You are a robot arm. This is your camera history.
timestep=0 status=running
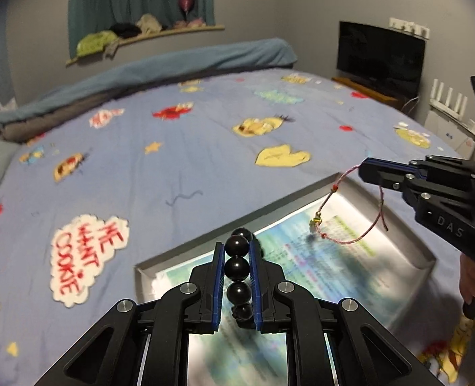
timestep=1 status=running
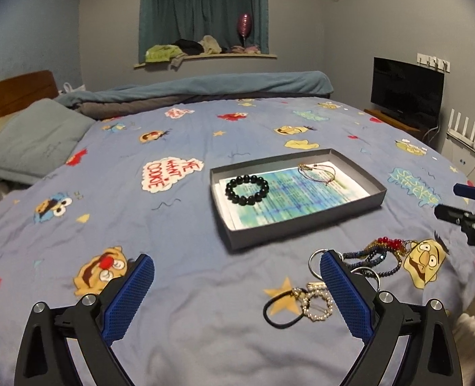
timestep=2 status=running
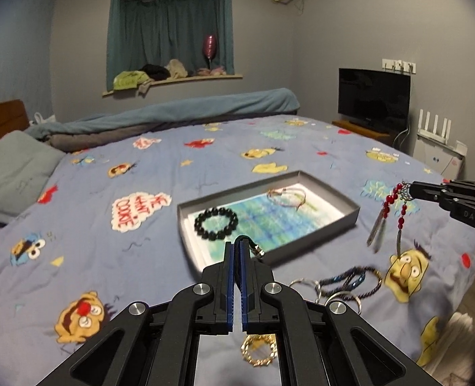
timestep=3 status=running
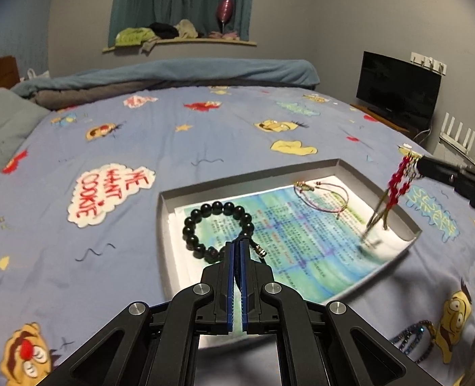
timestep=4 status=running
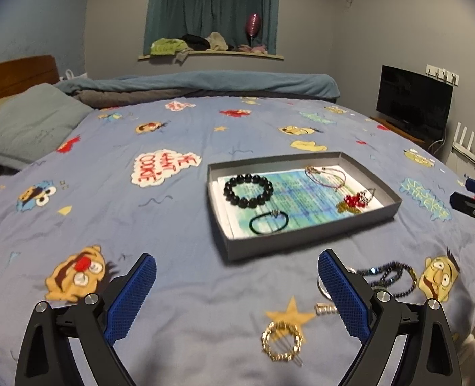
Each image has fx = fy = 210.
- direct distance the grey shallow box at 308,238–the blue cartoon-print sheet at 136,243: 22.1 cm
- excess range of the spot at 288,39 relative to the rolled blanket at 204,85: 84.5 cm
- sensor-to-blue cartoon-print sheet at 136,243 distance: 24.6 cm
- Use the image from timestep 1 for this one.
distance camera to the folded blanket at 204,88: 112.1 cm
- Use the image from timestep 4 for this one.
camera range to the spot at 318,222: 28.6 cm
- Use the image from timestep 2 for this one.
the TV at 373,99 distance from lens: 127.5 cm
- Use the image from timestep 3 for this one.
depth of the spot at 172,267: 18.9 cm
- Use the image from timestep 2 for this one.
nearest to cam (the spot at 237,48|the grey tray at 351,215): the grey tray at 351,215
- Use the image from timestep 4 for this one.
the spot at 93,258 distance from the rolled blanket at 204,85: 110.3 cm
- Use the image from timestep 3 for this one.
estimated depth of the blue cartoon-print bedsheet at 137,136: 45.1 cm
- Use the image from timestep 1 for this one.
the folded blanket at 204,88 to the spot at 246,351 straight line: 125.0 cm
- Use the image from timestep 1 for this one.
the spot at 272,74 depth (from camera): 121.8 cm
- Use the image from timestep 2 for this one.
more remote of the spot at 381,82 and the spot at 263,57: the spot at 263,57
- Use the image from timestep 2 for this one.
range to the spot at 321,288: 24.2 cm
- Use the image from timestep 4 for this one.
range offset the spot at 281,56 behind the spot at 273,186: 167.1 cm
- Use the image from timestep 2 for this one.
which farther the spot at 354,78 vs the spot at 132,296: the spot at 354,78
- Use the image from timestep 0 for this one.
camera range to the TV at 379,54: 94.1 cm
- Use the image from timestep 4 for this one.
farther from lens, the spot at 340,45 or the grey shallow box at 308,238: the spot at 340,45
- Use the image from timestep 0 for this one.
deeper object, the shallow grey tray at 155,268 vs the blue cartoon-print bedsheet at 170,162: the blue cartoon-print bedsheet
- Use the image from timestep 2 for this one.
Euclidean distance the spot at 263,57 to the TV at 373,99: 153.7 cm
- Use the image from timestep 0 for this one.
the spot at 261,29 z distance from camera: 183.2 cm
